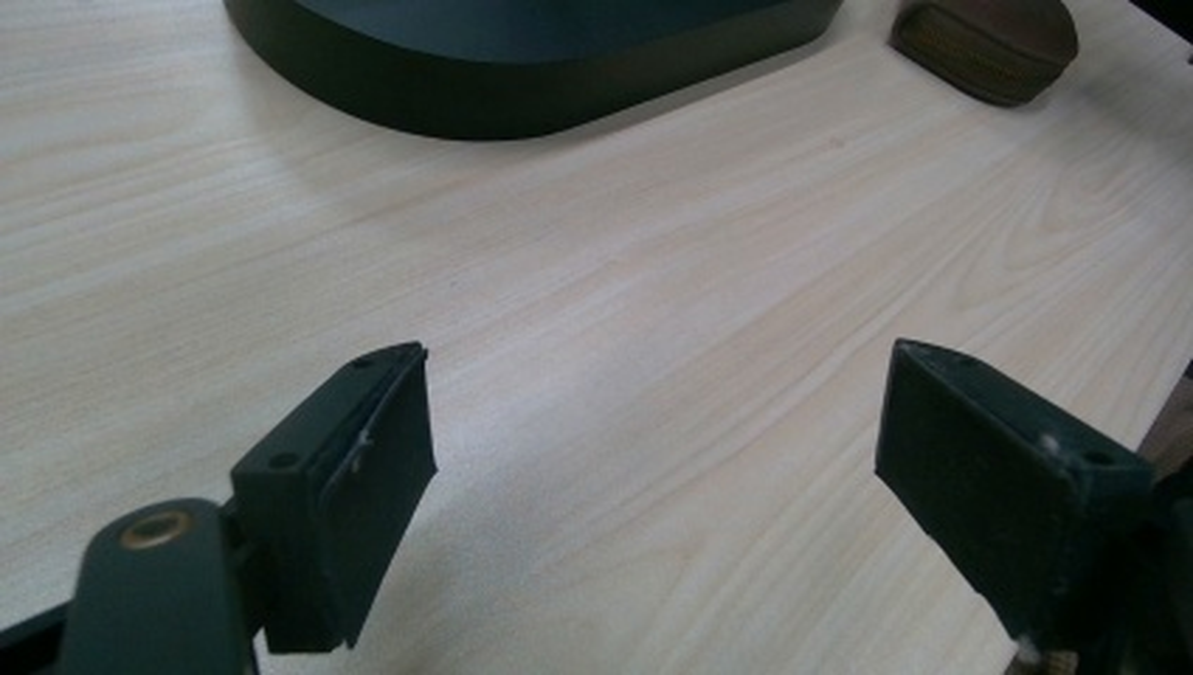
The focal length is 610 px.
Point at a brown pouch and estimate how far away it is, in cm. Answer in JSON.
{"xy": [997, 46], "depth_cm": 28.3}
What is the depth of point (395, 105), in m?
0.181
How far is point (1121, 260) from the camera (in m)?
0.262
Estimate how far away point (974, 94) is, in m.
0.300
